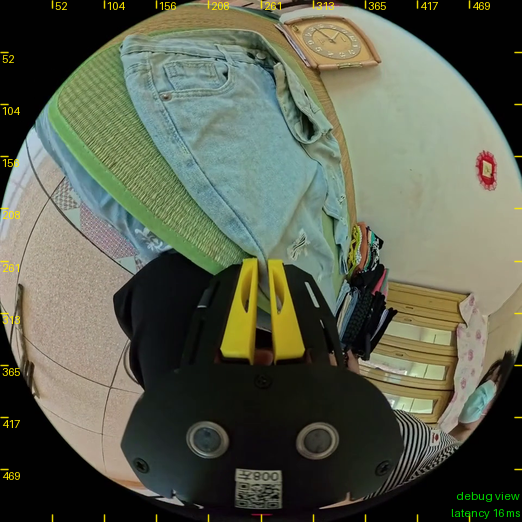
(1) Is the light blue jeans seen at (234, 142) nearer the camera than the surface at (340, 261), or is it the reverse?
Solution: The light blue jeans seen at (234, 142)
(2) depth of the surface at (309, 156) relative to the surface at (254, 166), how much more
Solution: 9.6 centimetres
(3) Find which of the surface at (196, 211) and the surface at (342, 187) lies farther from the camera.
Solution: The surface at (342, 187)
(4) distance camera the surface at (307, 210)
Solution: 29.5 centimetres
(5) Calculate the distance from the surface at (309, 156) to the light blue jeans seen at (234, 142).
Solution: 20.6 centimetres
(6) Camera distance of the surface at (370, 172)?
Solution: 64.6 centimetres
